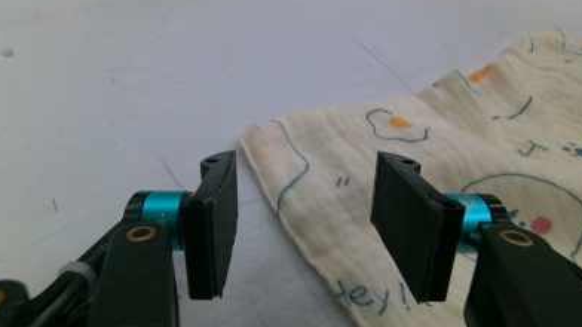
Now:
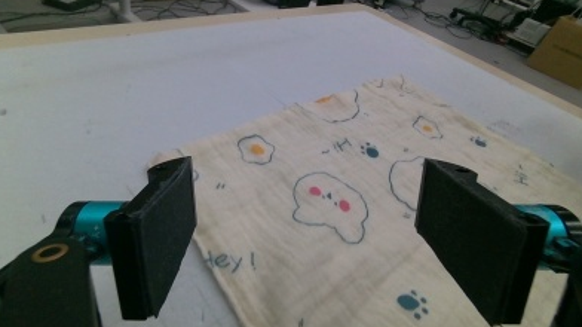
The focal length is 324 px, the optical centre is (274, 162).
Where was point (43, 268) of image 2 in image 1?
on the gripper
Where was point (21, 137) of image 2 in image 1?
[29, 87]
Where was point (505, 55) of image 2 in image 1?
out of view
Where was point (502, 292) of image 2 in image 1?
on the gripper
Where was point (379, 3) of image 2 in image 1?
out of view
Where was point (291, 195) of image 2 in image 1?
hidden
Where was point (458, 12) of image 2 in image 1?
out of view
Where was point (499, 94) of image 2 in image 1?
out of view
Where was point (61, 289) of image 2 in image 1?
on the gripper
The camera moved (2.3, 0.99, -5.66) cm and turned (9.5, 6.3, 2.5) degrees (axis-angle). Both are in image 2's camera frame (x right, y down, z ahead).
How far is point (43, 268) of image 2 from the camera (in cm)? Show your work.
Match in image 1: it moves with the camera, so can't triangulate
Estimated depth ≈ 5.6 cm
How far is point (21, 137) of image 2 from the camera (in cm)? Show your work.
Match in image 1: (29, 87)
Lens distortion: small
With the camera's turn undone = (29, 87) rotated by (-9.5, -6.3, -2.5) degrees = (-28, 150)
Disparity in x = -28 − 21 = -49 px
Pixels from centre = -28 − 274 = -302 px
Depth = (focal length × move right − pixels from centre × move ahead) ÷ disparity = (324 × 2.3 − (-302) × (-5.66)) ÷ (-49) = (745.2 − 1709.32) ÷ (-49) = -964.12 ÷ (-49) = 19.7 cm
